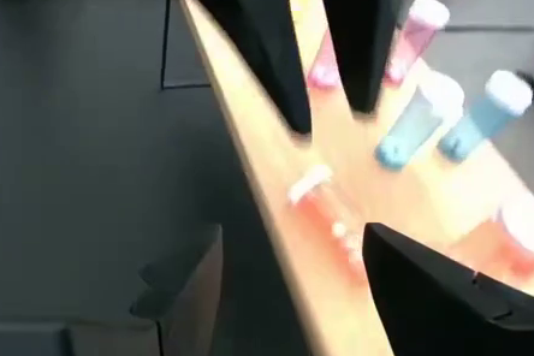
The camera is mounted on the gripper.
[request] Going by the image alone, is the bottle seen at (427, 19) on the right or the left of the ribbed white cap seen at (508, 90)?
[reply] left
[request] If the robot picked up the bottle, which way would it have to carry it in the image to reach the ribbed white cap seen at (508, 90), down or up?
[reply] down
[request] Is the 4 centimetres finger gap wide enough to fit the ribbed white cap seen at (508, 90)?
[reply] Yes.
